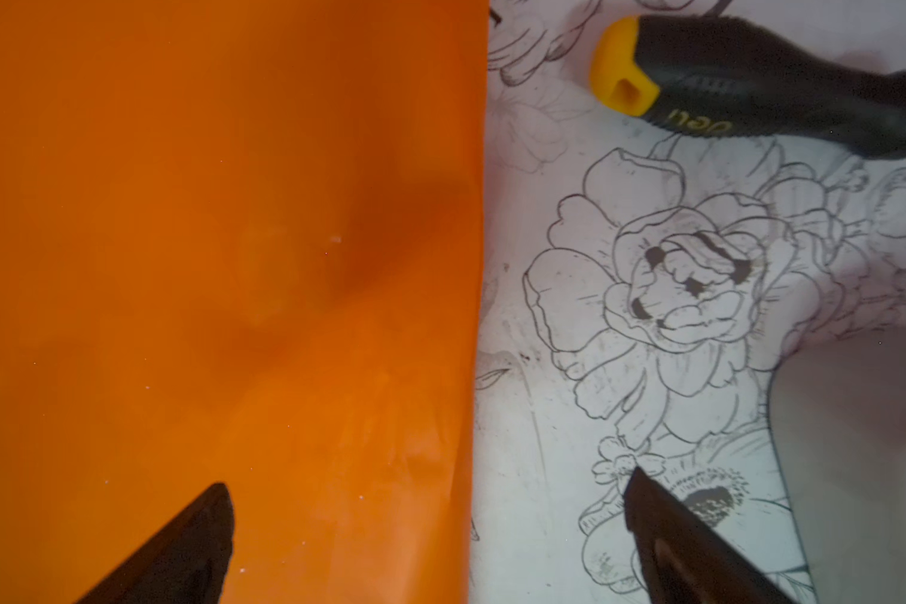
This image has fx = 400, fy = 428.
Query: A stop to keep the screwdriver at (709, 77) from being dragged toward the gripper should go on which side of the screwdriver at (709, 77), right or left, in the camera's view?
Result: Left.
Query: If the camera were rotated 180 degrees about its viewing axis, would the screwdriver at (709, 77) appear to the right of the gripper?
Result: No.
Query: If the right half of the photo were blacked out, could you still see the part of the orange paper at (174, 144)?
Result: Yes.
